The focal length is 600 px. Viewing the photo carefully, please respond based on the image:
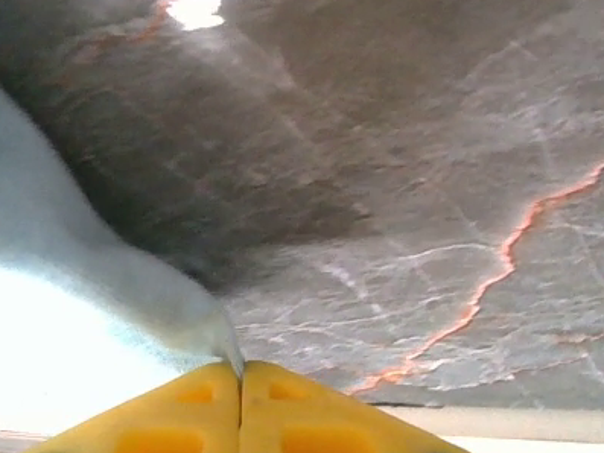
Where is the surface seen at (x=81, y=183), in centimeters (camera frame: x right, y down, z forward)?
(-3.9, -0.8, 10.2)

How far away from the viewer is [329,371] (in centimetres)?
14.4

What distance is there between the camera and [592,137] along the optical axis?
0.08 metres

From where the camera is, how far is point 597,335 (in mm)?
116

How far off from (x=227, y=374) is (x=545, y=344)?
6.7 cm

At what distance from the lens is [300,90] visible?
0.08 meters

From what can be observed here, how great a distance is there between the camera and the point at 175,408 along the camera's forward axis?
0.07 metres

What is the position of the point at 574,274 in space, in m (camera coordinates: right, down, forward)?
(0.044, 0.008, 0.103)

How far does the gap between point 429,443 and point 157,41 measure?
5.9 cm

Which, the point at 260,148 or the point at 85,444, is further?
the point at 260,148

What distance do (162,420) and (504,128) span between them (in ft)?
0.19

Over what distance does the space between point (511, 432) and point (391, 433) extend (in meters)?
0.10

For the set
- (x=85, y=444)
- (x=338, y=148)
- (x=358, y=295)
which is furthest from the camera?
(x=358, y=295)

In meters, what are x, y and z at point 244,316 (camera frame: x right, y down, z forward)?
(-0.013, 0.019, 0.130)

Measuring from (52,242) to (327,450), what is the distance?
0.05 meters

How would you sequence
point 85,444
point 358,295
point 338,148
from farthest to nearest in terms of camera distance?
point 358,295 → point 338,148 → point 85,444

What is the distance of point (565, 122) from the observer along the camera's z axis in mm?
78

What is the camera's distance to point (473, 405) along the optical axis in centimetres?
14.6

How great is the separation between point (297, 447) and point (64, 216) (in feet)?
0.17

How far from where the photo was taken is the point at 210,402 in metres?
0.08

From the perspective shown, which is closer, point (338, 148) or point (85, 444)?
point (85, 444)

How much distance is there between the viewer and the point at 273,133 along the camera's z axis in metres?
0.09
